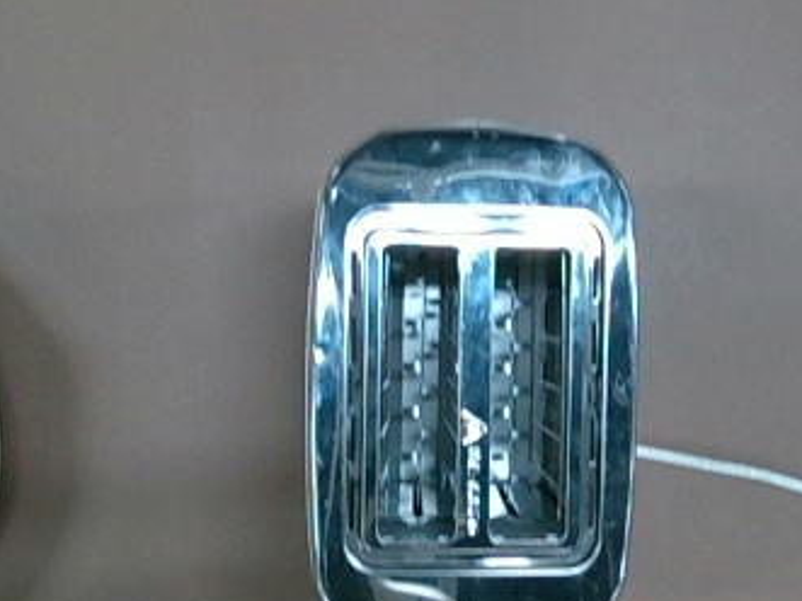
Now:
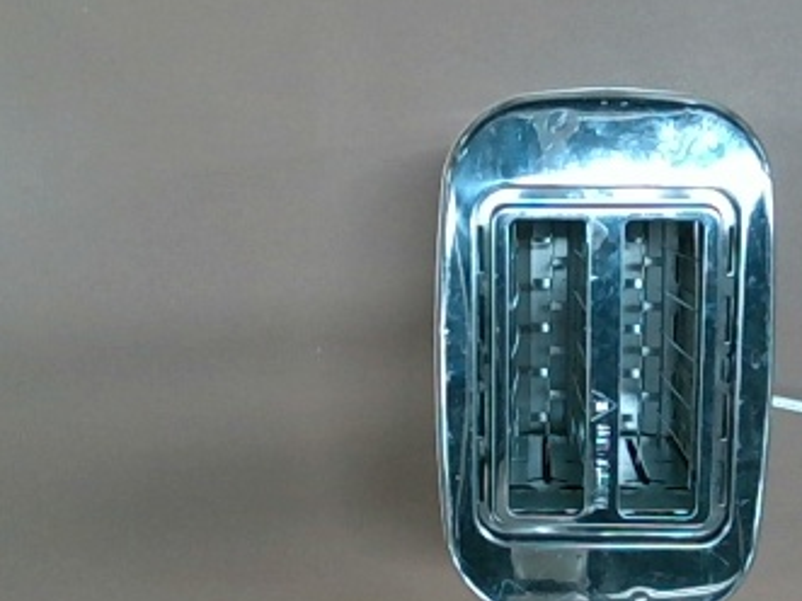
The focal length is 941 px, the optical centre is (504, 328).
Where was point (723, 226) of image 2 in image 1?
[589, 257]
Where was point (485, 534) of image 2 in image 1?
[354, 563]
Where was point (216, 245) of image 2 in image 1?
[80, 291]
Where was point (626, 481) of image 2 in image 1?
[496, 515]
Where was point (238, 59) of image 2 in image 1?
[112, 106]
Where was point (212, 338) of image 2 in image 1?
[69, 387]
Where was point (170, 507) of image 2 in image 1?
[13, 570]
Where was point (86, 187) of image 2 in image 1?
out of view
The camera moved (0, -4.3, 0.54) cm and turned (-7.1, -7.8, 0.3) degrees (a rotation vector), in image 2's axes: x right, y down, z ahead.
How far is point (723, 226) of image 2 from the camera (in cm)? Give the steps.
In image 1: (589, 257)
Lens distortion: small
Without the rotation = (589, 257) rotated by (7.1, 7.8, -0.3) degrees = (723, 134)
Parallax in y = 134 − 226 = -92 px
Pixels from centre = 134 − 328 = -194 px
Depth = (focal length × move down − pixels from centre × move ahead) ÷ parallax = (941 × (-4.3) − (-194) × 0.54) ÷ (-92) = (-4046.3 − (-104.76)) ÷ (-92) = -3941.54 ÷ (-92) = 42.8 cm
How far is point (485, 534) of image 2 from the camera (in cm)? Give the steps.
In image 1: (354, 563)
Lens distortion: small
Without the rotation = (354, 563) rotated by (7.1, 7.8, -0.3) degrees = (486, 440)
Parallax in y = 440 − 534 = -94 px
Pixels from centre = 440 − 328 = 112 px
Depth = (focal length × move down − pixels from centre × move ahead) ÷ parallax = (941 × (-4.3) − 112 × 0.54) ÷ (-94) = (-4046.3 − 60.48) ÷ (-94) = -4106.78 ÷ (-94) = 43.7 cm
